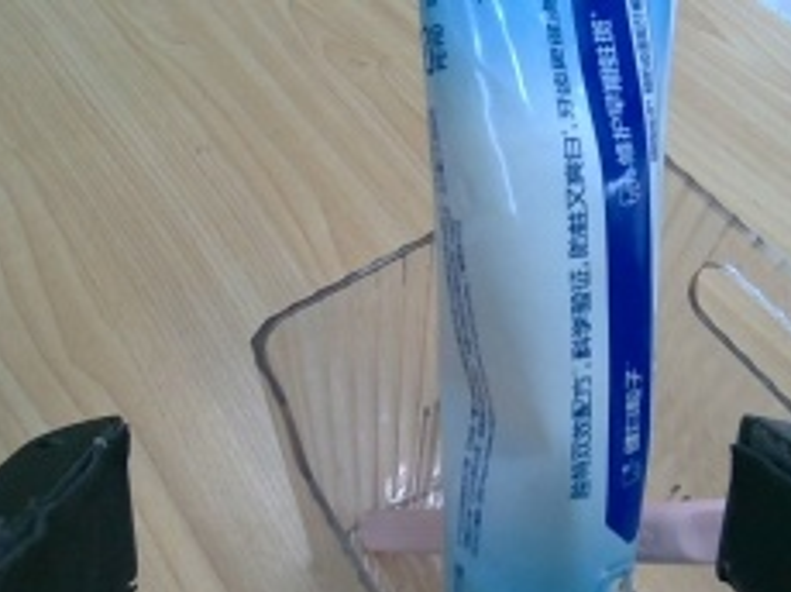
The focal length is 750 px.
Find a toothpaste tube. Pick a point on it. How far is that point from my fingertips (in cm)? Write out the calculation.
Where the fingertips would meet: at (422, 456), depth ≈ 11.2 cm
Toothpaste tube: at (548, 67), depth ≈ 11.4 cm
Ahead = object depth - fingertip depth = 11.4 - 11.2 = 0.2 cm
Right of the fingertips ≈ 2.0 cm
Down from the fingertips ≈ -5.9 cm
Distance = sqrt(ahead^2 + right^2 + down^2) = sqrt(0.2^2 + 2.0^2 + (-5.9)^2) = 6.2 cm
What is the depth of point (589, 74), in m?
0.115
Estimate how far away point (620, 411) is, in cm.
12.7
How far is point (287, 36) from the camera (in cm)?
36.3
